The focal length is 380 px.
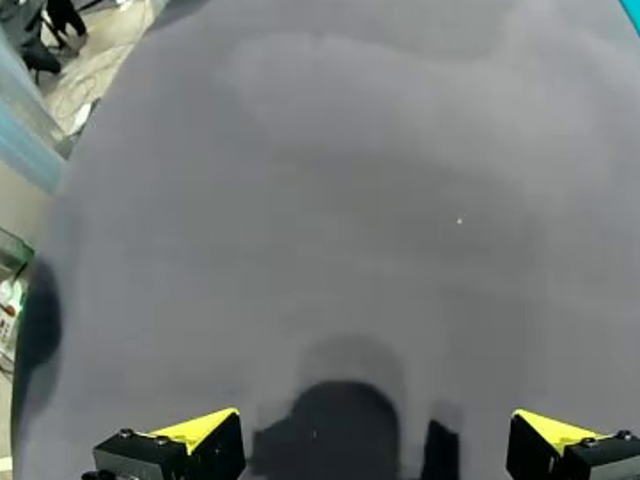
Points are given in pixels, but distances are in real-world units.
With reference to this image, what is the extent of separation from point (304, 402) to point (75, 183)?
0.28m

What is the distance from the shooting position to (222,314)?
23.8 cm

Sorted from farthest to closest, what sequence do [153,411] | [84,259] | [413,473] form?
[84,259]
[153,411]
[413,473]

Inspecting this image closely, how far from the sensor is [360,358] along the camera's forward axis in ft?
0.72

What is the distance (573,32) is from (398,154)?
1.010 feet

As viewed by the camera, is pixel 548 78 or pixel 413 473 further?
pixel 548 78

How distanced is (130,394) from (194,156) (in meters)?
0.19

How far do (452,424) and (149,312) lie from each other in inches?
8.58

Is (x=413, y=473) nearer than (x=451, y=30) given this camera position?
Yes

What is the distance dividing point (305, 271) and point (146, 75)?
0.922 feet

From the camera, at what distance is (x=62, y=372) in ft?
0.77

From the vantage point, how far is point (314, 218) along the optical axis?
25.6cm

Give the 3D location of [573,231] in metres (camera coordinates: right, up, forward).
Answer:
(0.189, 0.011, 0.234)

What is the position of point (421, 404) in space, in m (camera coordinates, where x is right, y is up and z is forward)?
(0.060, -0.100, 0.205)

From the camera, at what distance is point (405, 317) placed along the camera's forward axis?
22.6 centimetres

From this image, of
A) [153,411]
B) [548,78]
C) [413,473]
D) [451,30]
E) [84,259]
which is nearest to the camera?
[413,473]

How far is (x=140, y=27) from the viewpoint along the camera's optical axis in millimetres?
1611

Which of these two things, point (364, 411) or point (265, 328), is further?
point (265, 328)

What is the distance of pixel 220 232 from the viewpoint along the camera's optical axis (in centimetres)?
26.0

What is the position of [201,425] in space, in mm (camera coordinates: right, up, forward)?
(-35, -50, 91)

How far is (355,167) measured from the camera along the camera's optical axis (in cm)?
26.8

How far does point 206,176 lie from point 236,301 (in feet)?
0.34

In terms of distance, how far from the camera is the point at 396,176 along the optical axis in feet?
0.86
